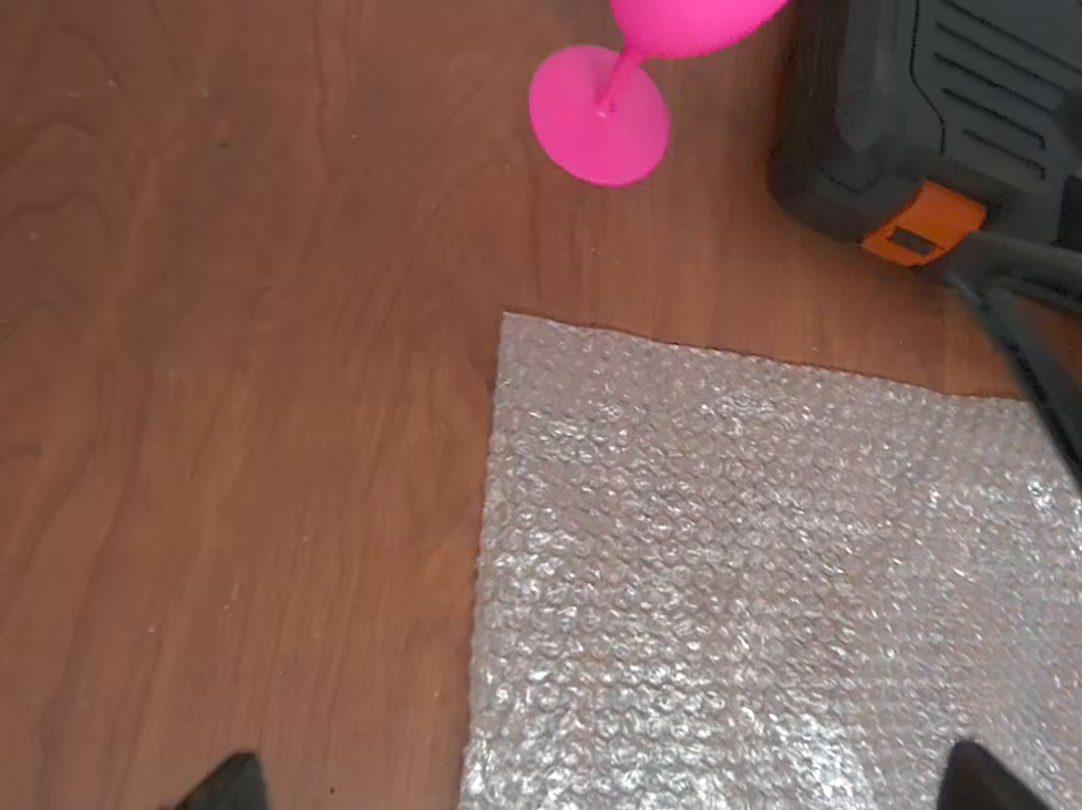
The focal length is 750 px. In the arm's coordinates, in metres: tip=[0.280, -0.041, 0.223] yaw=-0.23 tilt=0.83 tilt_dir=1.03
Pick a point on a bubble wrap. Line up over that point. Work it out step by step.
Bubble wrap: at (830, 639)
Spot straight below the gripper: (440, 657)
Error right in the image ≈ 0.172 m
Error up in the image ≈ 0.003 m
Image right, in the arm's axes = (cos(yaw), sin(yaw)) = (cos(-0.23), sin(-0.23)) = (0.974, -0.228)
Image up, in the arm's axes = (-sin(yaw), cos(yaw)) = (0.228, 0.974)
Move = error right × image right + error up × image up = 0.172 × (0.974, -0.228) + 0.003 × (0.228, 0.974) = (0.168, -0.036) m
Goal = tip + move = (0.280, -0.041) + (0.168, -0.036) = (0.448, -0.077) m
Distance to move = √(0.168² + (-0.036)²) = 0.172 m
Already lined up (within 0.02 m)? 0.172 ≥ 0.02, so no
